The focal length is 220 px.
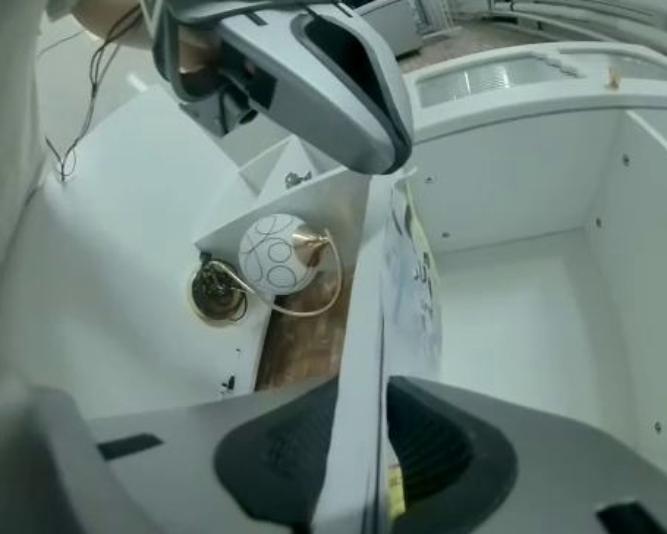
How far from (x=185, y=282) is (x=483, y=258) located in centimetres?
64.5

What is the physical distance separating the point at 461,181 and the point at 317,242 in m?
0.214

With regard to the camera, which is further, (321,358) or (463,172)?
(321,358)

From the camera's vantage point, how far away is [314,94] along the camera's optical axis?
0.071 m

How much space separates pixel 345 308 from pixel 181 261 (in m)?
0.416

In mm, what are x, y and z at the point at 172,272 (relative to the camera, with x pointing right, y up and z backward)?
(-380, -11, -480)

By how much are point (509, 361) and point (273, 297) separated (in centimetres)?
57.6

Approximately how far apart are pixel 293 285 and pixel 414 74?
456 mm

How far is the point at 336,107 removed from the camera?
73 mm

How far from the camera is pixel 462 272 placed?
0.353 metres

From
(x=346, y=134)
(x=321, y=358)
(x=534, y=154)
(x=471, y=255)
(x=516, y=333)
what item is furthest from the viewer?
(x=321, y=358)

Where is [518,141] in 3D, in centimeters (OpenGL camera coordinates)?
(20.2, 14.6, -17.7)

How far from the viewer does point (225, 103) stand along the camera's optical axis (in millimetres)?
98

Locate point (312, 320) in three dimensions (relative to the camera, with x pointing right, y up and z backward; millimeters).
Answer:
(-56, -142, -586)

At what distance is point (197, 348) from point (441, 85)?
2.396 feet

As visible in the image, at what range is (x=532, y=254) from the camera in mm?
284

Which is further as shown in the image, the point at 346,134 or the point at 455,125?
the point at 455,125

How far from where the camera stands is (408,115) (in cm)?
9.4

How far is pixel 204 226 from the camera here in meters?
0.557

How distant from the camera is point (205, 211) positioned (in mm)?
564

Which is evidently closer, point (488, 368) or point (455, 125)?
point (455, 125)

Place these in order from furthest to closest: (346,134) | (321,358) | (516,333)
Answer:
(321,358), (516,333), (346,134)

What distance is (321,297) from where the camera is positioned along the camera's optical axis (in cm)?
60.9
